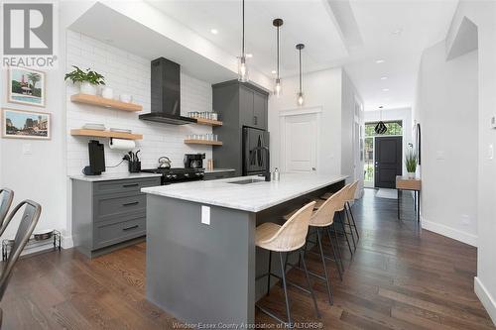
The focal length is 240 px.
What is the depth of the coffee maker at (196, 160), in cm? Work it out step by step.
Opposite edges: (184, 158), (205, 158)
Real size ≈ 39.2 cm
Size in pixels = 205 - 184 = 21 px
Distance = focal length × real size / size in pixels = 240 × 39.2 / 21 = 448.0 cm
